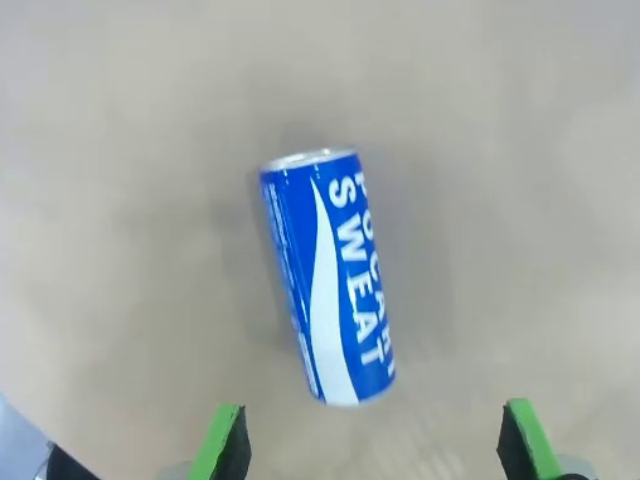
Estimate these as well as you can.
Measured along its longest side, the blue can @ (315, 193) is about 12.8 cm.
The real-world width of the blue can @ (315, 193) is close to 4.7 cm.
